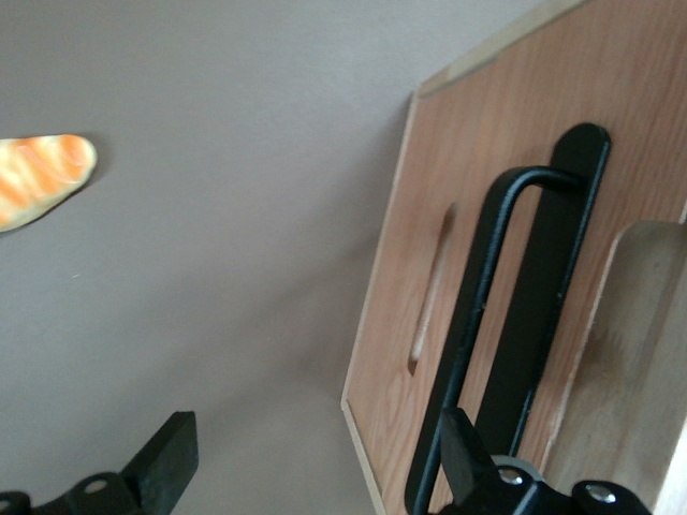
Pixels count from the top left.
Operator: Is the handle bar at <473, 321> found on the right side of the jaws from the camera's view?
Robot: Yes
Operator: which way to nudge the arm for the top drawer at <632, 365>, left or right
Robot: Should be right.
